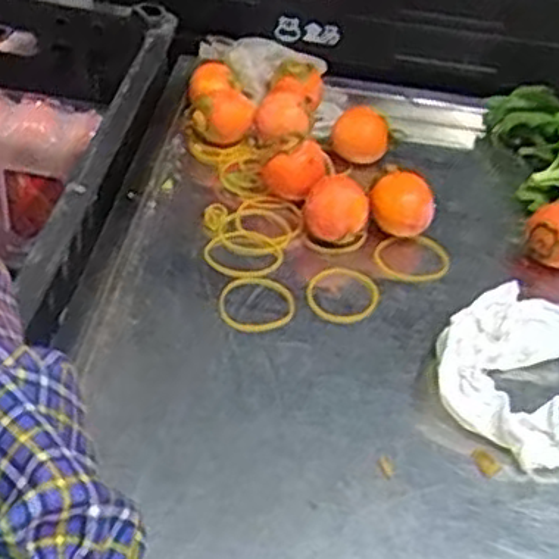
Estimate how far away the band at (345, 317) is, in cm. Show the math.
Edge pixels: (305, 295), (380, 295)
True span ≈ 4.7 cm
Apparent span = 380 − 305 = 75 px
Focal length ≈ 890 px
Distance = focal length × true span / apparent span = 890 × 4.7 / 75 = 55.8 cm
